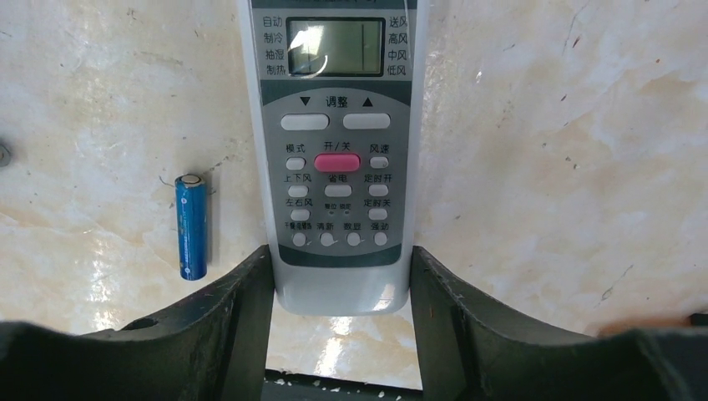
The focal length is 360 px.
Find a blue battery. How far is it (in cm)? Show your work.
Position in the image: (190, 228)
Opposite edges: (177, 227), (207, 226)
Apparent size = sqrt((207 - 177)^2 + (227 - 226)^2) = 30 px
Actual size: about 1.1 cm
Depth = focal length * actual size / apparent size = 360 * 1.1 / 30 = 13.2 cm
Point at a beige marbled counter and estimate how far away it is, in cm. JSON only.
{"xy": [543, 167], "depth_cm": 14.3}
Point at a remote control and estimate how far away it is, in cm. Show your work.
Position in the image: (334, 125)
Opposite edges: (257, 158), (416, 158)
Apparent size = 416 - 257 = 159 px
Actual size: about 5.1 cm
Depth = focal length * actual size / apparent size = 360 * 5.1 / 159 = 11.5 cm
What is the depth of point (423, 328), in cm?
11.7
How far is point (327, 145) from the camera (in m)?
0.11
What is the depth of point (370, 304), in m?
0.14
